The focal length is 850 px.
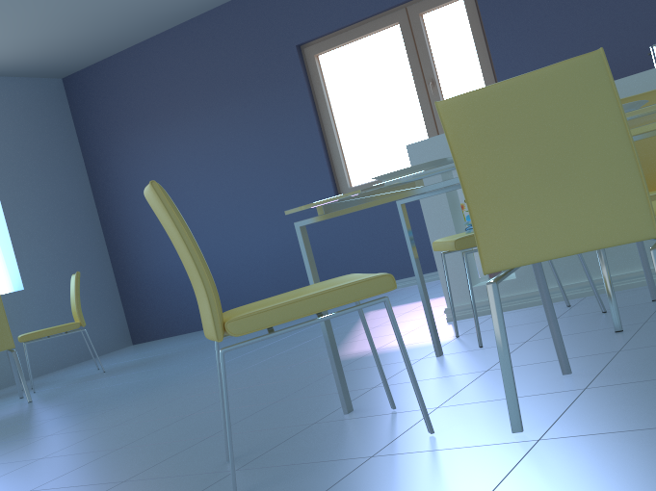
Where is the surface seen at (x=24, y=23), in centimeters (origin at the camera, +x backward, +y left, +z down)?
(-614, 214, -157)

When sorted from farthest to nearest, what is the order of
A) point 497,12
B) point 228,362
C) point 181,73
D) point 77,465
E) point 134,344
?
point 134,344
point 181,73
point 497,12
point 228,362
point 77,465

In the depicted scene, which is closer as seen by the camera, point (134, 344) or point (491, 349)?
point (491, 349)

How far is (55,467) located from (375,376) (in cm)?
106

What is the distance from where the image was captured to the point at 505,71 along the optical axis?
18.7 feet

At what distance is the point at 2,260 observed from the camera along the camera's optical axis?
7.13 m

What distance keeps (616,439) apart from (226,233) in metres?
5.77

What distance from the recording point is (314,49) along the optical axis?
6.49 m

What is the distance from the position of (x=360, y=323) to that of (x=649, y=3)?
8.79 feet

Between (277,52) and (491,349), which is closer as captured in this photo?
(491,349)

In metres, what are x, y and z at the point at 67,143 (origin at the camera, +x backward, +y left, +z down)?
(-7.75, 2.32, -0.91)

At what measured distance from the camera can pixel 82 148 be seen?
785cm

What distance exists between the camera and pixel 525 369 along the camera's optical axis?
7.68ft

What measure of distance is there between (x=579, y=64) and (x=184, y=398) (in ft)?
8.04

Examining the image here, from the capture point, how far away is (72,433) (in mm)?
3385

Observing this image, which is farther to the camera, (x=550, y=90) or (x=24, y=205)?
(x=24, y=205)

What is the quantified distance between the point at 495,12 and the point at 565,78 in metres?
4.34

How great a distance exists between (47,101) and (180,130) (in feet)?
4.42

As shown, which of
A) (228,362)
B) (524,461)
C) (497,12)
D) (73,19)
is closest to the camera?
(524,461)

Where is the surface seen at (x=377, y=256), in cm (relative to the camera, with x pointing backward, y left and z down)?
(-641, -37, 8)

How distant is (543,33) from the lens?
553 cm

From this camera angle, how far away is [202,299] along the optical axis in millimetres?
1880

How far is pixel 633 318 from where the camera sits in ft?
8.76
